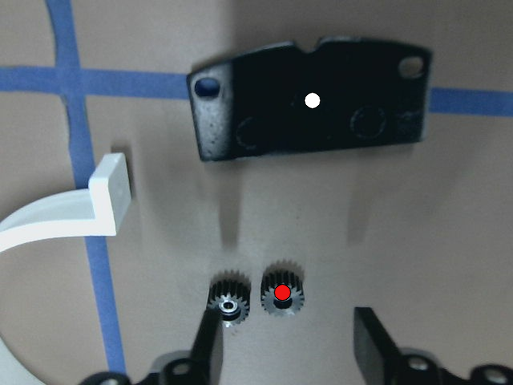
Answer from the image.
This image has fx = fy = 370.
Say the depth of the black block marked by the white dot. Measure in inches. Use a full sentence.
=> The distance between the lens and the black block marked by the white dot is 5.5 in.
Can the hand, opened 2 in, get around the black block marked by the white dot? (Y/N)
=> Y
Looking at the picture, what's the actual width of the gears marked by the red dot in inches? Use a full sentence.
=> To grasp the gears marked by the red dot, the gripper must open about 0.8 in.
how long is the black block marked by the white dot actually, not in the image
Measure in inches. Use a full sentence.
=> The true length of the black block marked by the white dot, not its pixel size, is 3.5 in.
